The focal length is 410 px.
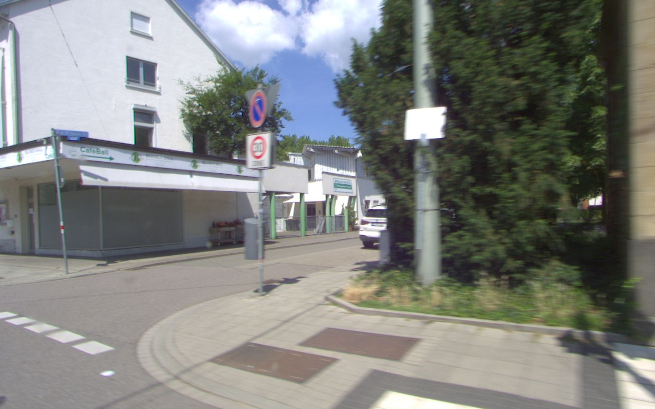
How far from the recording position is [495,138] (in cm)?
578

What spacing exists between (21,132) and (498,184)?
778 inches

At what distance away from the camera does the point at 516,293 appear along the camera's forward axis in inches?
218

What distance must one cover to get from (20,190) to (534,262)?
19.9 m

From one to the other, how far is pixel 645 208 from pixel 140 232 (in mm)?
15643

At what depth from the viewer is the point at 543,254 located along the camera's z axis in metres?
6.10

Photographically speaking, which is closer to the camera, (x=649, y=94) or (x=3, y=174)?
(x=649, y=94)

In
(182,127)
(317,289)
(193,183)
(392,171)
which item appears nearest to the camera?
(392,171)

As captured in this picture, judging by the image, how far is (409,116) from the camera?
6.21 metres

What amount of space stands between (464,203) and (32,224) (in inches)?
734

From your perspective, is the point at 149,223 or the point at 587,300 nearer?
the point at 587,300

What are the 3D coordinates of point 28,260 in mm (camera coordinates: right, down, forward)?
(-10379, 1889, 14470)

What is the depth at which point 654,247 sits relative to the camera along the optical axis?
398 centimetres

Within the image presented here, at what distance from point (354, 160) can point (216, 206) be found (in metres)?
17.0

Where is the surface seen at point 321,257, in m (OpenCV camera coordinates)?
(-0.21, 1.68, 13.53)

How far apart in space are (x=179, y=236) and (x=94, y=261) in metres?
4.04

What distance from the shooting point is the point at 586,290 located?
211 inches

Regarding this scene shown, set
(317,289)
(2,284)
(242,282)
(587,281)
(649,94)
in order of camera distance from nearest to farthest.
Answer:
(649,94) < (587,281) < (317,289) < (242,282) < (2,284)

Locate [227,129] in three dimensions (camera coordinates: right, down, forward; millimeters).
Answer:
(-5528, -3974, 23116)

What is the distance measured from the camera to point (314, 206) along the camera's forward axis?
39.8 m

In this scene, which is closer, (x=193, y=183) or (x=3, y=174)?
(x=193, y=183)

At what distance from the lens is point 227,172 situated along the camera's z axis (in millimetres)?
16741

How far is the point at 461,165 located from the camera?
5.83m
